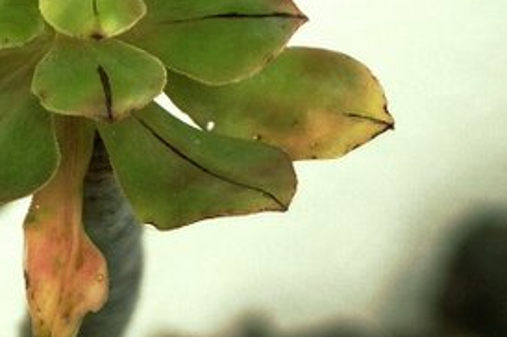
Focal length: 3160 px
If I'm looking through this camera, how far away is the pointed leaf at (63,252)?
about 61.5 cm
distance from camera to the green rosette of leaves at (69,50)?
about 60.4 cm
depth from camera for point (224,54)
about 61.0 cm
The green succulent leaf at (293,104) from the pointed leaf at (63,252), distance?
about 5.4 cm
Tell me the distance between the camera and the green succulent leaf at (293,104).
about 61.9 cm
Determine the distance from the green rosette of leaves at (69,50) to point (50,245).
about 4.1 cm
